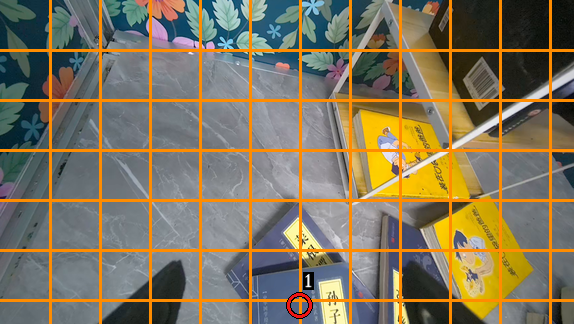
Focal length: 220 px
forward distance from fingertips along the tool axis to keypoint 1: 10 cm
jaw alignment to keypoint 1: right: 1 cm / down: 20 cm
